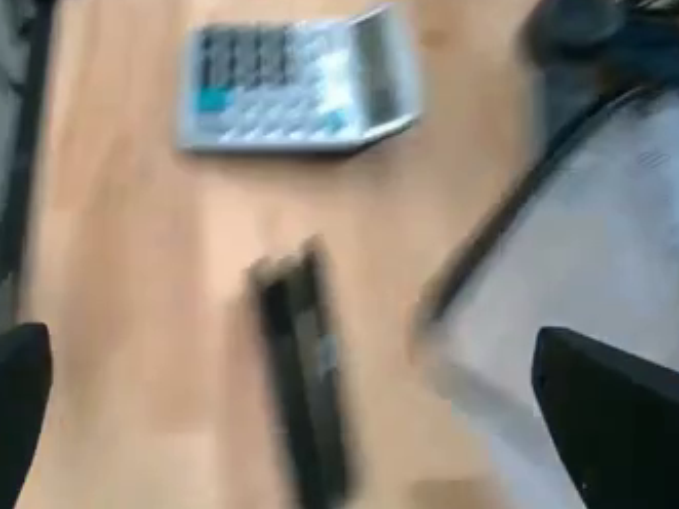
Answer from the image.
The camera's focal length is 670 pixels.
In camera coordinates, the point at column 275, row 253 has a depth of 37.9 cm.
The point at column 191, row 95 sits 41.8 cm from the camera.
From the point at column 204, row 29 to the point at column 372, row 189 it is 16.6 cm.
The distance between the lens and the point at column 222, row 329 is 34.4 cm.
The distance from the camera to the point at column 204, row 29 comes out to 45.4 cm.
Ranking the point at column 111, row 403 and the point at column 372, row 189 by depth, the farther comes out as the point at column 372, row 189.
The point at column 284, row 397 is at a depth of 33.0 cm.
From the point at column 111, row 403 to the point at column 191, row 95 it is 20.6 cm.
